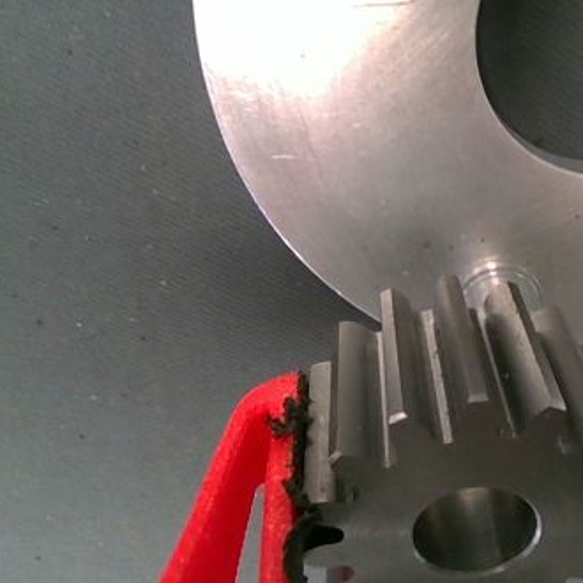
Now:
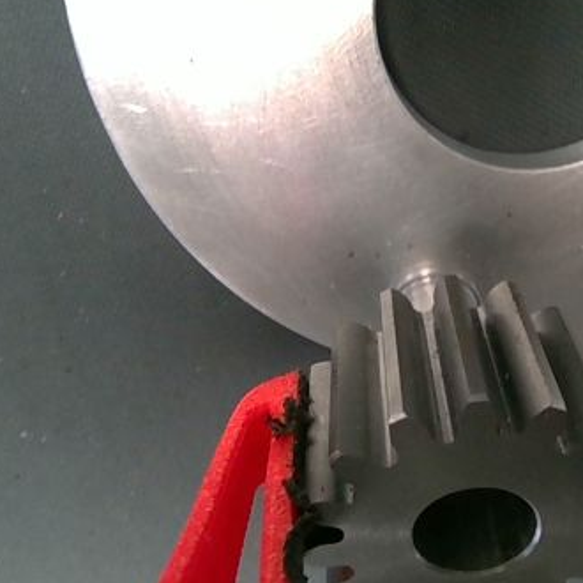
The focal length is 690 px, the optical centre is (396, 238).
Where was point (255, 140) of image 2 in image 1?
[350, 133]
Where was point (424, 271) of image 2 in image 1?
[491, 264]
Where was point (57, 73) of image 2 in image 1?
[170, 58]
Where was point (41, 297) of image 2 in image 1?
[127, 268]
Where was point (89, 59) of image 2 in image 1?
[206, 48]
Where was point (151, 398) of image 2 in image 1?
[217, 370]
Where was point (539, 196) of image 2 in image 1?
out of view
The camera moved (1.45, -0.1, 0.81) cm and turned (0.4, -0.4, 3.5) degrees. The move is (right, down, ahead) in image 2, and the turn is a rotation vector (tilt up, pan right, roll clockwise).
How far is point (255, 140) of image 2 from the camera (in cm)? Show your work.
In image 1: (350, 133)
Lens distortion: small
With the camera's turn undone = (350, 133) rotated by (-0.4, 0.4, -3.5) degrees = (349, 141)
Parallax in x = 349 - 255 = 94 px
Pixels from centre = 349 - 396 = -47 px
Depth = (focal length · move right - pixels from centre · move ahead) / parallax = (690 · 1.45 - (-47) · 0.81) / 94 = (1000.5 - (-38.07)) / 94 = 1038.57 / 94 = 11.0 cm
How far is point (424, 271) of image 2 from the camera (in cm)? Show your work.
In image 1: (491, 264)
Lens distortion: small
With the camera's turn undone = (491, 264) rotated by (-0.4, 0.4, -3.5) degrees = (497, 263)
Parallax in x = 497 - 424 = 73 px
Pixels from centre = 497 - 396 = 101 px
Depth = (focal length · move right - pixels from centre · move ahead) / parallax = (690 · 1.45 - 101 · 0.81) / 73 = (1000.5 - 81.81) / 73 = 918.69 / 73 = 12.6 cm
